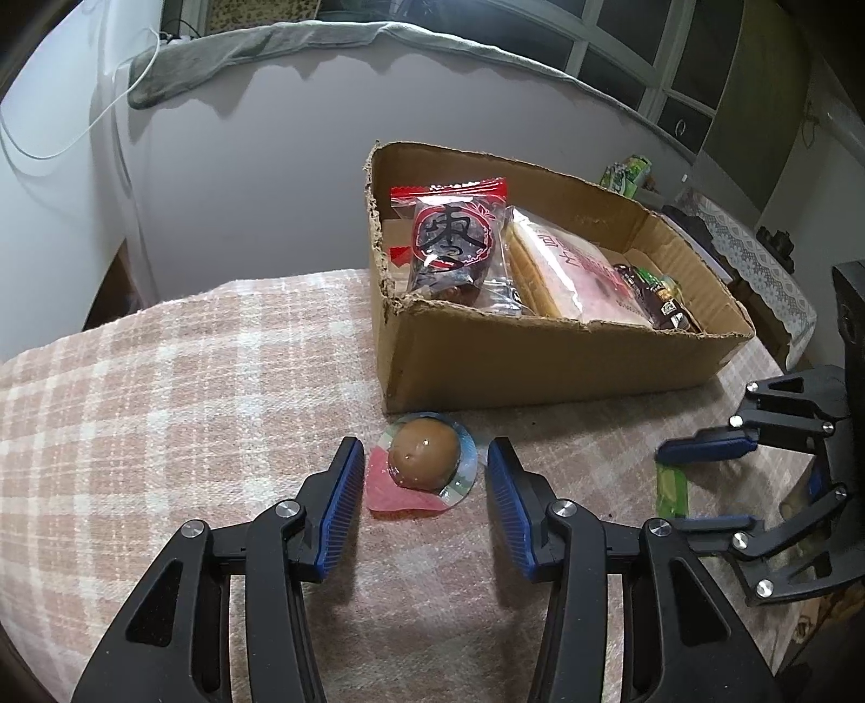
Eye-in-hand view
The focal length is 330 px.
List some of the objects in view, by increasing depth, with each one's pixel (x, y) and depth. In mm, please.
1. brown cardboard box: [431, 355], 106 mm
2. dark snack packet: [456, 240], 116 mm
3. packaged bread slice: [556, 272], 156 mm
4. dark snack packet: [659, 303], 163 mm
5. green snack bag: [624, 178], 656 mm

